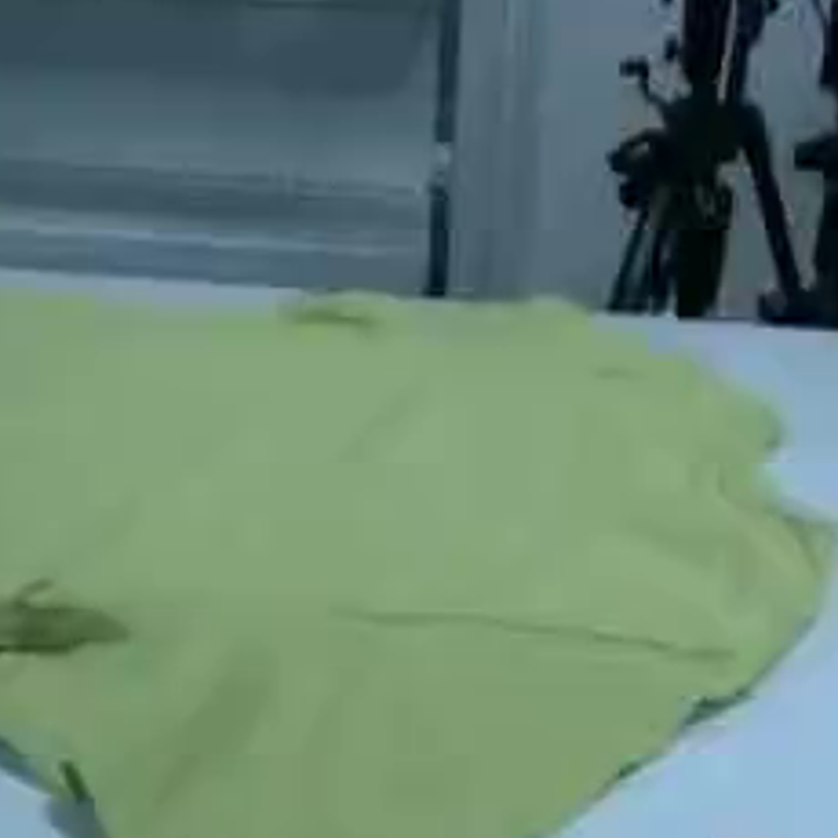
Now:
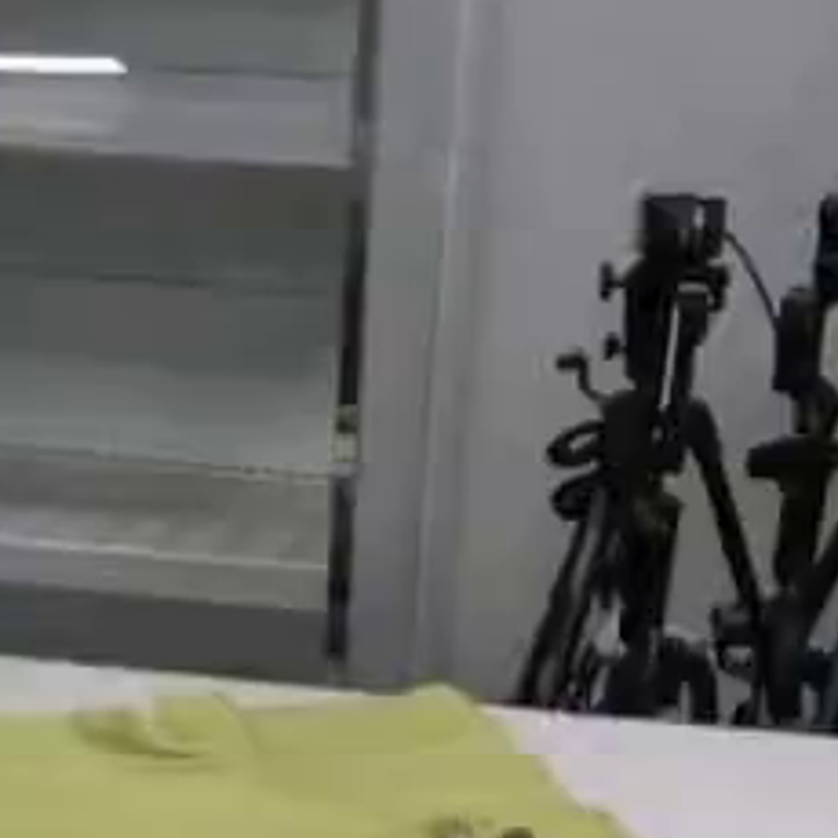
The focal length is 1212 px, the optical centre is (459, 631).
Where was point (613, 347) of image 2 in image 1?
[673, 50]
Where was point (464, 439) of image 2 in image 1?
[529, 156]
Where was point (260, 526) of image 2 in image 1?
[356, 229]
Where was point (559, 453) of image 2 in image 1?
[620, 161]
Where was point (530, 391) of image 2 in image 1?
[591, 108]
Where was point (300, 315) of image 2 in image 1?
[379, 32]
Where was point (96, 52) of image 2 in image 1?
out of view
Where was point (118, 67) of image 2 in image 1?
out of view
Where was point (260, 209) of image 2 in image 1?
out of view
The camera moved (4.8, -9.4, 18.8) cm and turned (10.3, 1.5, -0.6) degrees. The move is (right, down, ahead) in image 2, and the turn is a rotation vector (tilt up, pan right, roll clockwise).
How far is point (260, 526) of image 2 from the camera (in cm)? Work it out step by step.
Match in image 1: (356, 229)
Lens distortion: small
With the camera's turn undone = (356, 229) rotated by (-10.3, -1.5, 0.6) degrees = (332, 458)
Parallax in x = 332 − 260 = 72 px
Pixels from centre = 332 − 459 = -127 px
Depth = (focal length × move right − pixels from centre × move ahead) / parallax = (1212 × 4.8 − (-127) × 18.8) / 72 = (5817.6 − (-2387.6)) / 72 = 8205.2 / 72 = 114.0 cm
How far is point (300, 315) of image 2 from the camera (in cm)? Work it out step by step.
Match in image 1: (379, 32)
Lens distortion: small
With the camera's turn undone = (379, 32) rotated by (-10.3, -1.5, 0.6) degrees = (358, 282)
Parallax in x = 358 − 300 = 58 px
Pixels from centre = 358 − 459 = -101 px
Depth = (focal length × move right − pixels from centre × move ahead) / parallax = (1212 × 4.8 − (-101) × 18.8) / 58 = (5817.6 − (-1898.8)) / 58 = 7716.4 / 58 = 133.0 cm
